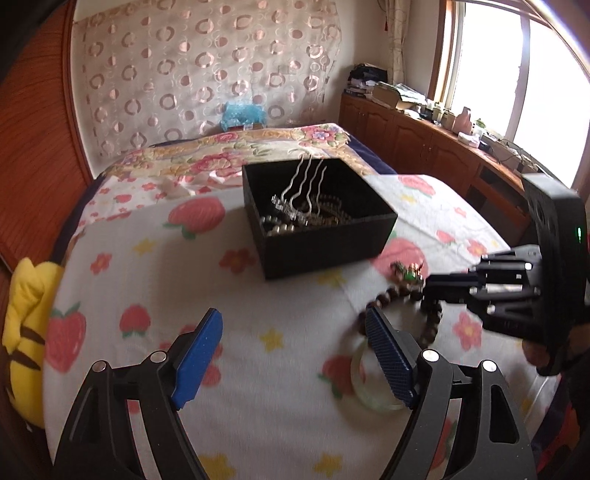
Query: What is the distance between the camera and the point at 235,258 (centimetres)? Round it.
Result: Along the camera's viewing axis, the point at 235,258 is 22 centimetres out.
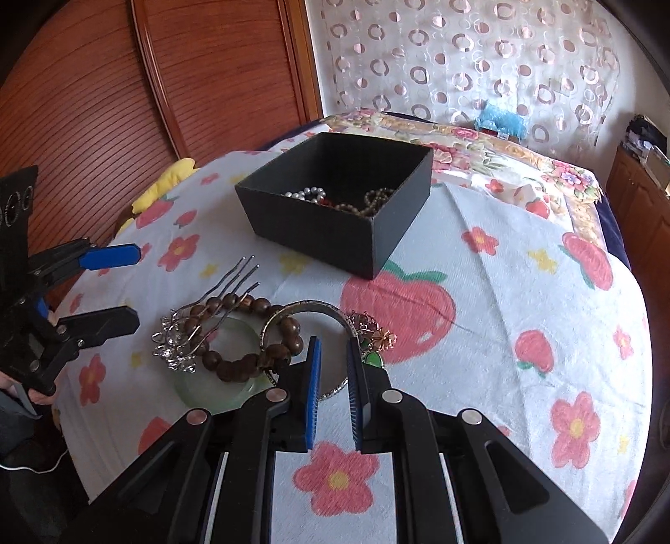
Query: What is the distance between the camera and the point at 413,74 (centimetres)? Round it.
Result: Along the camera's viewing axis, the point at 413,74 is 137 centimetres out.
